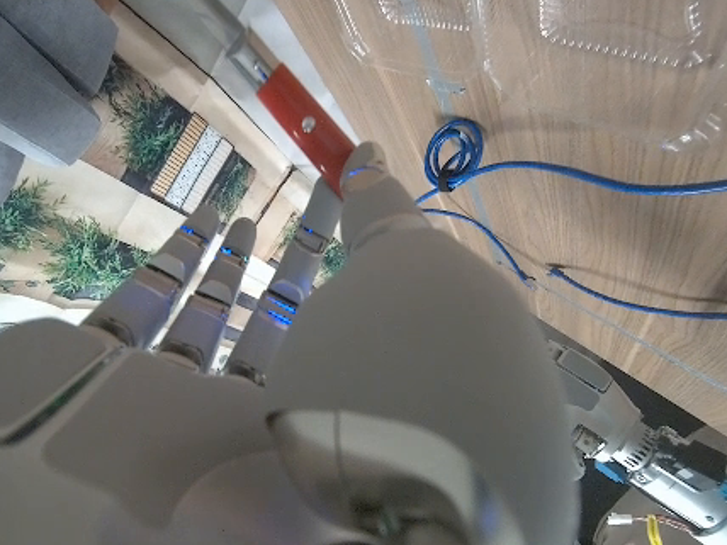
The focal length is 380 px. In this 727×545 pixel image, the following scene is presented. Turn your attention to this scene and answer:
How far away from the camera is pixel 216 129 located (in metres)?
0.569

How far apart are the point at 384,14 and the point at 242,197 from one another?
0.377 metres

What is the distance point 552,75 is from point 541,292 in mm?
557

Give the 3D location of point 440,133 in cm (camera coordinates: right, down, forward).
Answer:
(9.3, -16.4, 51.5)

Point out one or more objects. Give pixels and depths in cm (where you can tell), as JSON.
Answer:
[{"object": "container", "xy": [571, 12], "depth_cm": 29.6}, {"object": "fork", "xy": [308, 123]}]

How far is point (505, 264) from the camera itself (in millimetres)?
831

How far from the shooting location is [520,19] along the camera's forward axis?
32.7cm

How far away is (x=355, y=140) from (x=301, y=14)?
29.2 centimetres

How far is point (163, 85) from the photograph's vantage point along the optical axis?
0.482m

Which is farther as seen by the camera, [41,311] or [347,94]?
[347,94]

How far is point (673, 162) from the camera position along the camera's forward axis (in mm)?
351

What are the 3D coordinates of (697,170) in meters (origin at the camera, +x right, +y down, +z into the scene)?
(0.250, -0.071, 0.343)

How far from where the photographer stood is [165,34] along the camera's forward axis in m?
0.475

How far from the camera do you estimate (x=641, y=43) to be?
0.935 feet

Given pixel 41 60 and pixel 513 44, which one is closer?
pixel 513 44

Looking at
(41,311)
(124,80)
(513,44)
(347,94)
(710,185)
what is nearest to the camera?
(710,185)

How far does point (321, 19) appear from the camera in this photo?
52.3cm

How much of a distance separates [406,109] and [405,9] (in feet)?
0.614
